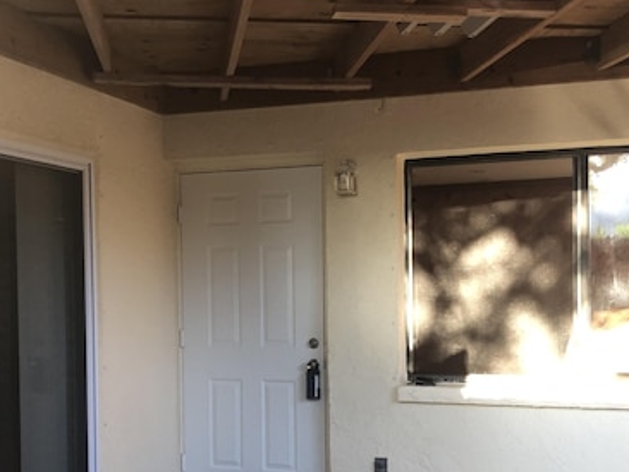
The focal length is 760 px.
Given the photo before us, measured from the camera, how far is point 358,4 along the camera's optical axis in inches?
123

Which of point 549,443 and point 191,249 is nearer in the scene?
point 549,443

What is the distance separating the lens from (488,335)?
422 centimetres

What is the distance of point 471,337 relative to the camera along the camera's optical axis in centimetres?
424

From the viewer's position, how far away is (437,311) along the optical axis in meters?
4.31

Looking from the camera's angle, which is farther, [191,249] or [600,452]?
[191,249]

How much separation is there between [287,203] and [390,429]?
149 centimetres

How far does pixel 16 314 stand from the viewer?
350cm

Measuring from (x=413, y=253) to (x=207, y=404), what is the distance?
1624 millimetres

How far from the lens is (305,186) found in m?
4.64

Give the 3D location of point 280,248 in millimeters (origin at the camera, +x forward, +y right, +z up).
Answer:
(4654, -208, -77)

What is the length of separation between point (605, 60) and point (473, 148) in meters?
0.77

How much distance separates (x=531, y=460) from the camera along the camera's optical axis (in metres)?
4.03

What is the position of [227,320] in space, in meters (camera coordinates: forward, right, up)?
(4.72, -0.55, -0.53)

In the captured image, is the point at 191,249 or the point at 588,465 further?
the point at 191,249

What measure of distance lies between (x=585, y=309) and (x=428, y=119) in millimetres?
1340

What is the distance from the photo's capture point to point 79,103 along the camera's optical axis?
13.0ft

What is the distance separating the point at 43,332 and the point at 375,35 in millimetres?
2139

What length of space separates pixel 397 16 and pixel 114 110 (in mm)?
1859

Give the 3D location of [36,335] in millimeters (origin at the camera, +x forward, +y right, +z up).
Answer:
(3646, -1369, -491)

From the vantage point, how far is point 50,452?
3.69 m
